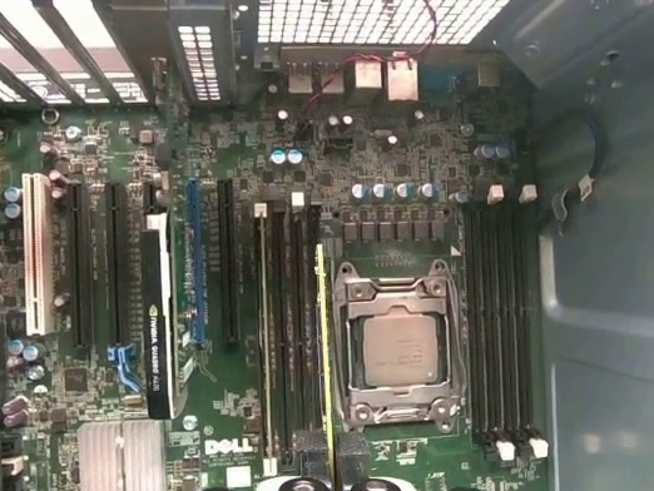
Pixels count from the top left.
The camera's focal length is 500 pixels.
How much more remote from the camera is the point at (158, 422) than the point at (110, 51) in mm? 51
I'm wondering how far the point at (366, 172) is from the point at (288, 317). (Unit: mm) 96
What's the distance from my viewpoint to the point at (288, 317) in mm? 281
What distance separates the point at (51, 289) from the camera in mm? 259
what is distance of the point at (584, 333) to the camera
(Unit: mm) 272
